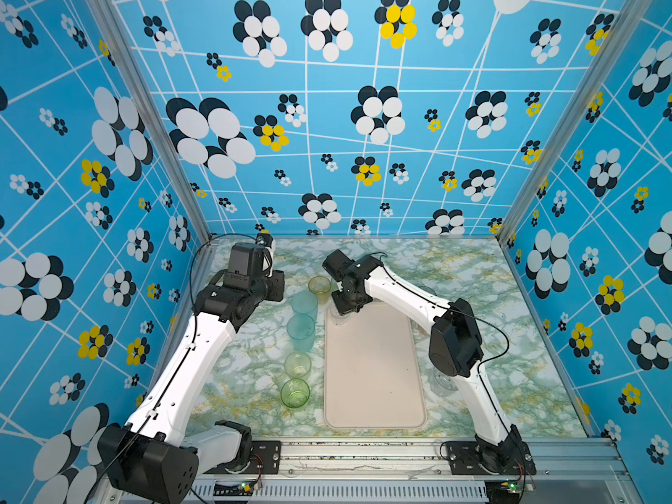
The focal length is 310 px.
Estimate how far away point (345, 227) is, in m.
1.244
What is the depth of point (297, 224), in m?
1.221
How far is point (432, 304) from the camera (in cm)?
58.7
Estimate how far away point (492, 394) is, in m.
0.624
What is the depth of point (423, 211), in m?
1.186
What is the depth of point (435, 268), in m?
1.133
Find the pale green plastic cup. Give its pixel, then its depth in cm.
(297, 364), 89.7 cm
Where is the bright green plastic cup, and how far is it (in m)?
(295, 393), 0.853 m
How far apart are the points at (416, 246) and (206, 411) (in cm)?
88.8
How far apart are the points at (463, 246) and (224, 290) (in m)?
0.964
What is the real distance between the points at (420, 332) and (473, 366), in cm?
36.6
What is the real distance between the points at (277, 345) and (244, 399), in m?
0.174
